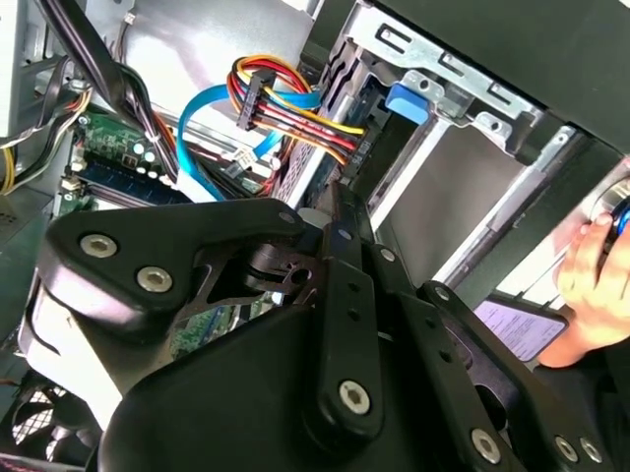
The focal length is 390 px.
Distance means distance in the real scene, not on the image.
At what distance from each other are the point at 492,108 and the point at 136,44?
0.825 ft

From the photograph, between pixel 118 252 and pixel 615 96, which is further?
pixel 615 96

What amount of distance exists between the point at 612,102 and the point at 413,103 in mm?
70

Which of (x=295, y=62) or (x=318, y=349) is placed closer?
(x=318, y=349)

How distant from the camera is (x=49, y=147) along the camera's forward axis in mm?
301

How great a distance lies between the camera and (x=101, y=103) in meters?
0.292

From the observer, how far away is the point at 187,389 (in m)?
0.062

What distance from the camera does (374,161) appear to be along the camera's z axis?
17.1 centimetres

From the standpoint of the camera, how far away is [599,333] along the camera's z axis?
1.405 feet

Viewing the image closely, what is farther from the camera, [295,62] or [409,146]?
[295,62]

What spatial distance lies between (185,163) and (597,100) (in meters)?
0.148

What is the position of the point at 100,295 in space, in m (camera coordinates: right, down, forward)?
(-0.037, 0.011, 0.068)

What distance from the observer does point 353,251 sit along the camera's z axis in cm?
11.8

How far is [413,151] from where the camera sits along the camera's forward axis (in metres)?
0.169

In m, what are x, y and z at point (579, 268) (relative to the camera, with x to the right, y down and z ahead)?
(0.262, 0.036, 0.381)

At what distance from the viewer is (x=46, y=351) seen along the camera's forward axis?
0.079 m

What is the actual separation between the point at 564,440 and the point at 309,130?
127 mm

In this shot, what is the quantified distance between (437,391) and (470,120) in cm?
11.8

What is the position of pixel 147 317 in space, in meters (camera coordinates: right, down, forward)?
(-0.030, 0.015, 0.069)

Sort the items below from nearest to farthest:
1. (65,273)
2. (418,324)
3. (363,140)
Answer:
(65,273), (418,324), (363,140)

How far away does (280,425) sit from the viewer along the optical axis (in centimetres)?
6.4

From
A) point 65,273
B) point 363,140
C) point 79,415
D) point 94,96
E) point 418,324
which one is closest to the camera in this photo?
point 65,273

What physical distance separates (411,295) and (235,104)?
107 mm
